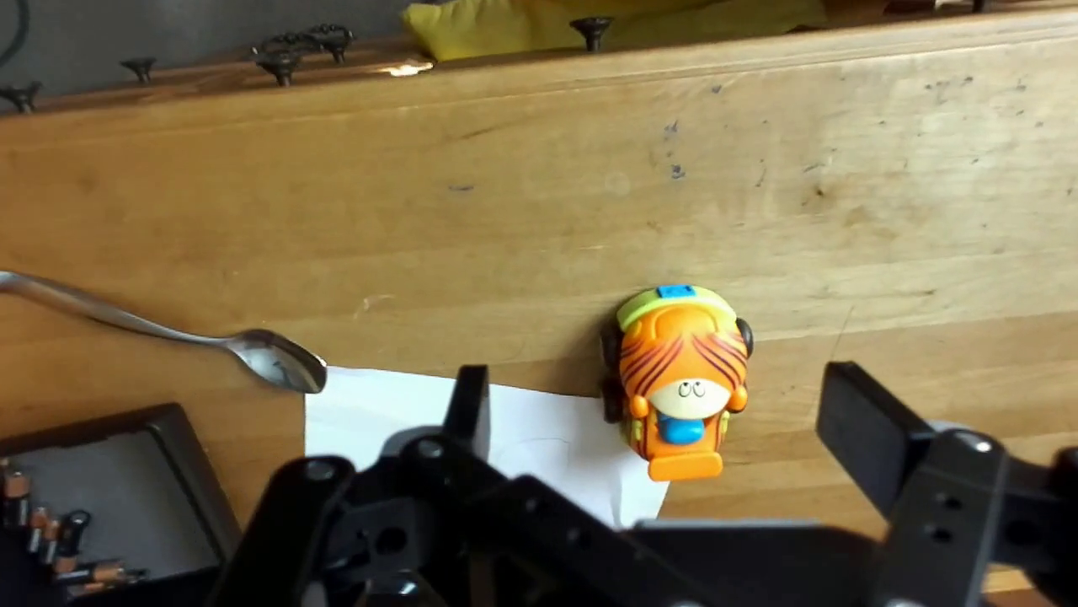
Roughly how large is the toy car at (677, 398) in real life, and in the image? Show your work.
Physical size ≈ 12.5 cm
Edges: (677, 285), (677, 479)
Size in pixels = 479 − 285 = 194 px
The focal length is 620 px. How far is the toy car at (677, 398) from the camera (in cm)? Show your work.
Distance = focal length × physical size / size in pixels = 620 × 12.5 / 194 = 39.9 cm
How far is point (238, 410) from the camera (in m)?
0.441
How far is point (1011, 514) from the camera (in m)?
0.112
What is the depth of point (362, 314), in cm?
40.6
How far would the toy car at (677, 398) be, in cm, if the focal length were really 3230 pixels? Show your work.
Distance = focal length × physical size / size in pixels = 3230 × 12.5 / 194 = 208.1 cm
